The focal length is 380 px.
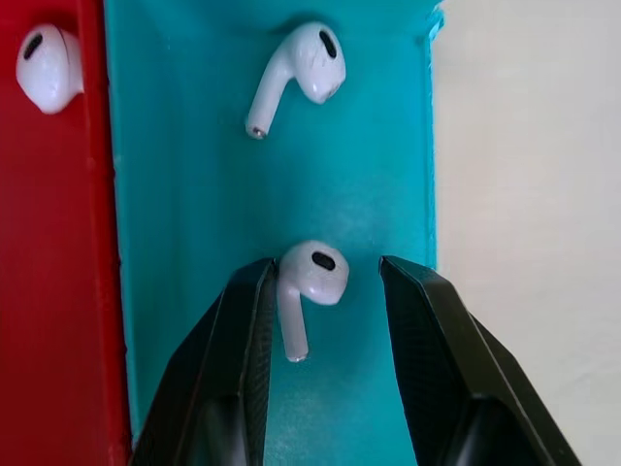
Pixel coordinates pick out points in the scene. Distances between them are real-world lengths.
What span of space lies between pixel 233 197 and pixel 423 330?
0.202 feet

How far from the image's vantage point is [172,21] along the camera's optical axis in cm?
9.5

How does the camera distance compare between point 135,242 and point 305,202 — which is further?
point 305,202

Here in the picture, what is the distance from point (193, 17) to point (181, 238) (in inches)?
2.19

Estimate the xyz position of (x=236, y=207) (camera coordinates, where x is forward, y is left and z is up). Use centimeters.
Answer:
(10.6, 2.0, 0.6)

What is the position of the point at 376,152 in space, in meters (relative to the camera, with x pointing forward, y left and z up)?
(0.111, -0.020, 0.022)

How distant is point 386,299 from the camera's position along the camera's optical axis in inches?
3.62

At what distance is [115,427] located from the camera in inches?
2.98

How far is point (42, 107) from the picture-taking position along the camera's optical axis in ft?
0.34

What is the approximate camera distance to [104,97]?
0.07 metres

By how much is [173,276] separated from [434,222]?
75mm

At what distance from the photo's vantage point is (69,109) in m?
0.11

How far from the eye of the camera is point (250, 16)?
3.85 inches

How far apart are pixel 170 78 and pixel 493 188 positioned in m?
0.10

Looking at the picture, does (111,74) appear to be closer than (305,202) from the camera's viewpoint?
Yes

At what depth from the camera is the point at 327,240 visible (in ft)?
0.36

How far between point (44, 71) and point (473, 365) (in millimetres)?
120

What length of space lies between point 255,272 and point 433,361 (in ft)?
0.13

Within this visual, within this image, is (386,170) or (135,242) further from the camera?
(386,170)

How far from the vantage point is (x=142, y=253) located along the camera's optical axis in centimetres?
8.0

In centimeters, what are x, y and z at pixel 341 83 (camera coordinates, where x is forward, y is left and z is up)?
(10.3, -0.9, 3.9)
